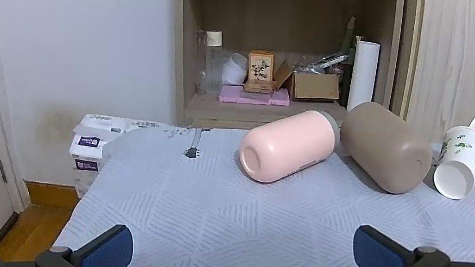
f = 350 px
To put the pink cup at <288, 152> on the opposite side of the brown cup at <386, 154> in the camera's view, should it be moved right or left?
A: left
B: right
B
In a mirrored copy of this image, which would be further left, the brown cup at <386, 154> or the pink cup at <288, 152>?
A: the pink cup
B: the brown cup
B
